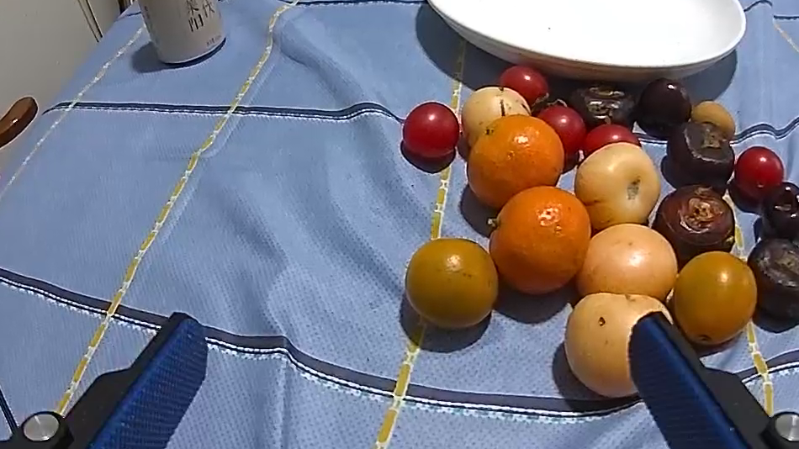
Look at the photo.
<question>What's the minimum gripper opening that fits around the small yellow fruit at column 449, row 275, in centimetres? Roughly is fine.</question>
<answer>~4 cm.</answer>
<question>The white plate at column 566, row 2 or the small yellow fruit at column 449, row 275: which one is nearer the camera?</question>
<answer>The small yellow fruit.</answer>
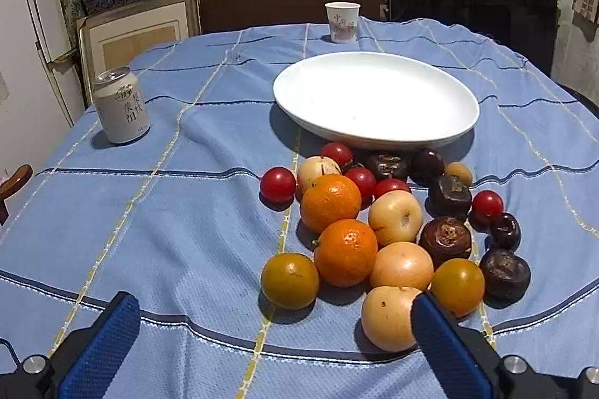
<question>The small yellow fruit at column 289, row 277 or the paper cup at column 343, row 15: which one is nearer the camera?</question>
<answer>The small yellow fruit.</answer>
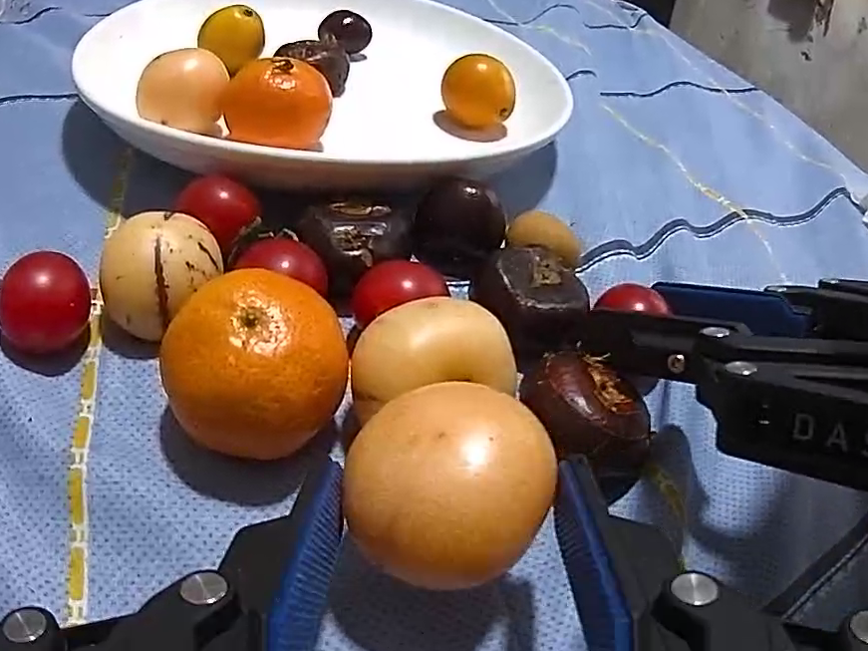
<question>The white plate at column 381, row 140 or the pale round fruit at column 452, row 473: which one is nearer the camera?</question>
<answer>The pale round fruit.</answer>
